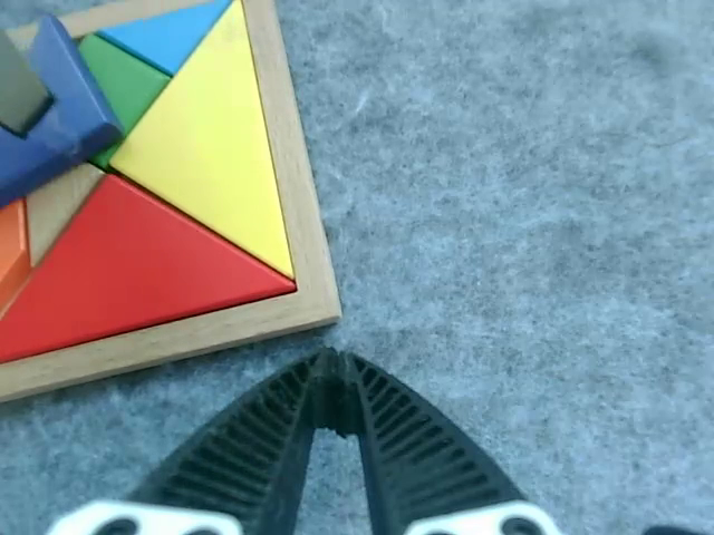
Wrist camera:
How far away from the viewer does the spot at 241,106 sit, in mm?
151mm
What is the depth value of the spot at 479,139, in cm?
15.3cm
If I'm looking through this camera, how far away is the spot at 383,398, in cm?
10.7cm
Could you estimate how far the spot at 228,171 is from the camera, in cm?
14.6cm
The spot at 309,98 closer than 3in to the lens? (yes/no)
no
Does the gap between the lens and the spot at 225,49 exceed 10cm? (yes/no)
yes
